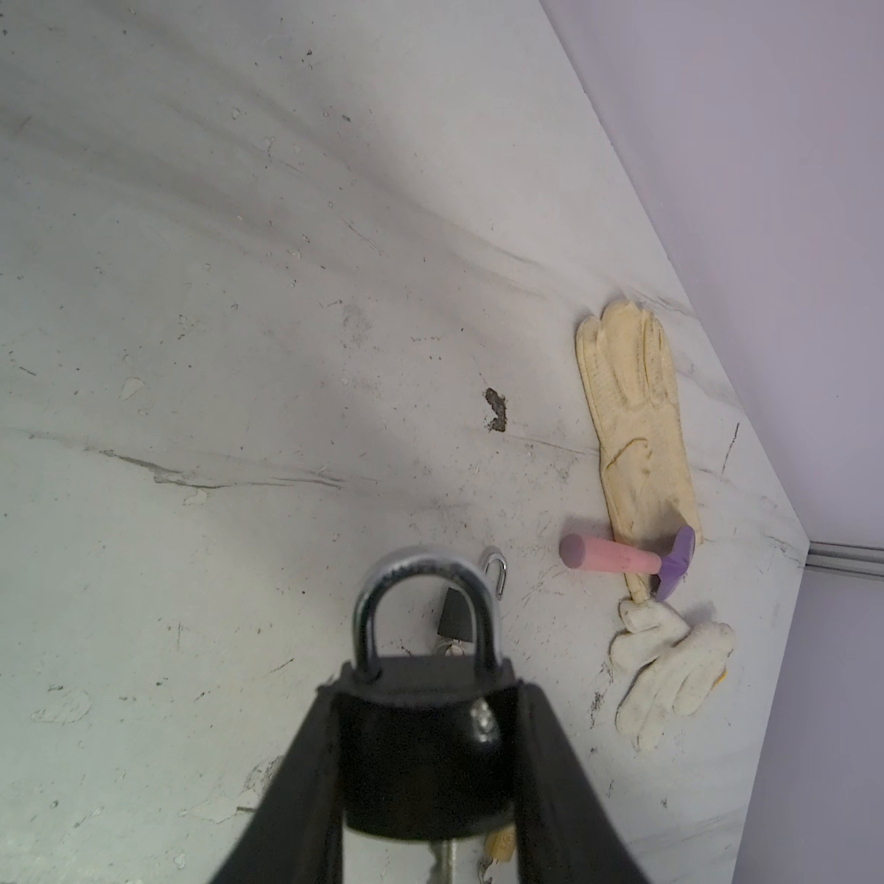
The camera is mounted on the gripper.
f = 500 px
The lock @ (427, 710) less wide than 0.05 meters? Reply YES or NO. Answer: YES.
i need the depth for the lock @ (427, 710) Answer: 0.082 meters.
